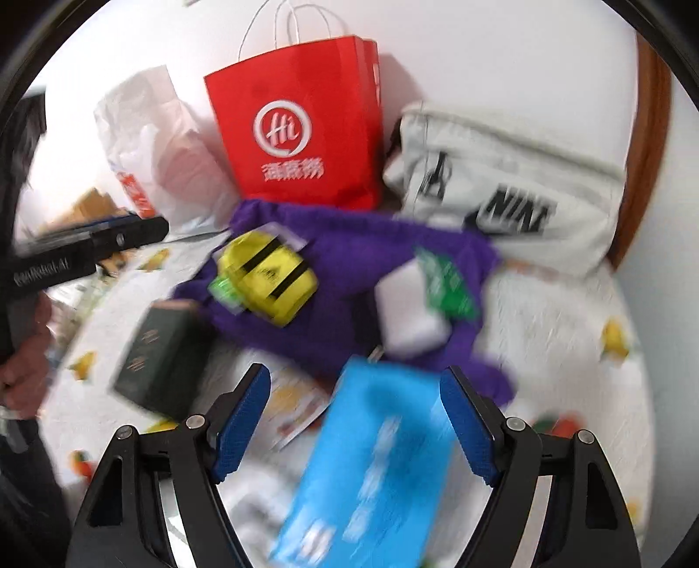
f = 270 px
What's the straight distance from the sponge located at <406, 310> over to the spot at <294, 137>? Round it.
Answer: Measured in 3D, the distance from the sponge located at <406, 310> to the spot at <294, 137> is 27cm.
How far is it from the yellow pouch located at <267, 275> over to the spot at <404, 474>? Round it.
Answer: Going straight from the yellow pouch located at <267, 275> to the spot at <404, 474> covers 24cm.
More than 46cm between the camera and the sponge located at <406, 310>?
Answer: No.
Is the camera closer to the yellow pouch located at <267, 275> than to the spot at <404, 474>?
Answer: No.
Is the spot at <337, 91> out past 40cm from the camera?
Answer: No.
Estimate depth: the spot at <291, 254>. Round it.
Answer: The spot at <291, 254> sits 31cm from the camera.
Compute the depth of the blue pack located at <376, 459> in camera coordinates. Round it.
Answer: Relative to the camera, the blue pack located at <376, 459> sits at a depth of 14cm.
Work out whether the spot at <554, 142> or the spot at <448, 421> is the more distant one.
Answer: Of the spot at <554, 142> and the spot at <448, 421>, the more remote from the camera is the spot at <554, 142>.
